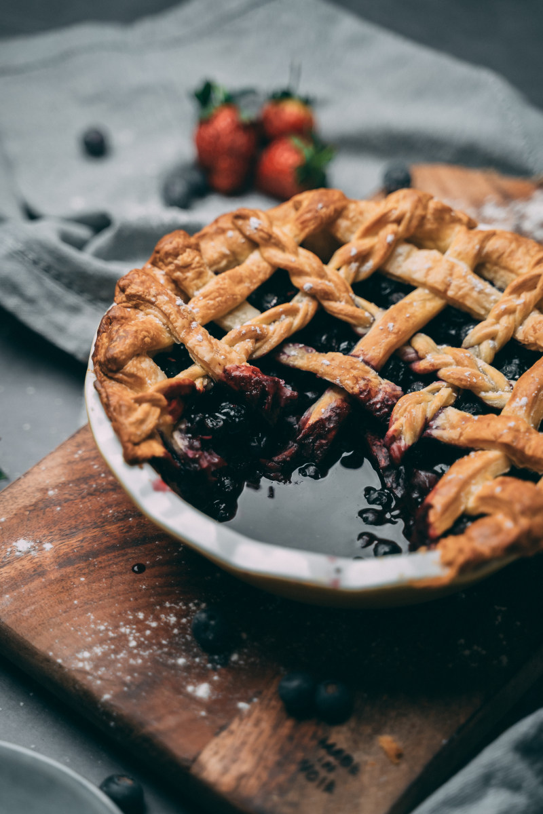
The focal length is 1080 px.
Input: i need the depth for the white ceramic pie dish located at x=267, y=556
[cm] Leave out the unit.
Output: 48.0
